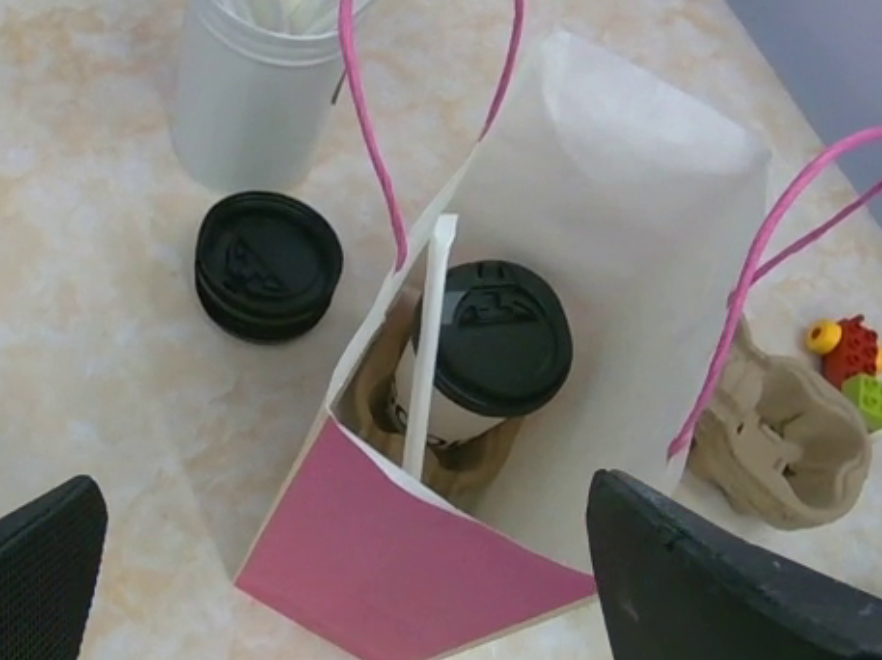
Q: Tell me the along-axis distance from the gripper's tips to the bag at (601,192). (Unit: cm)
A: 24.8
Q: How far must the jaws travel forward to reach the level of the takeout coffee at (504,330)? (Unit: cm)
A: 22.5
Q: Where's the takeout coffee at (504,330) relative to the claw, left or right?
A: right
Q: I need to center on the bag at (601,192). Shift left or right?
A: right
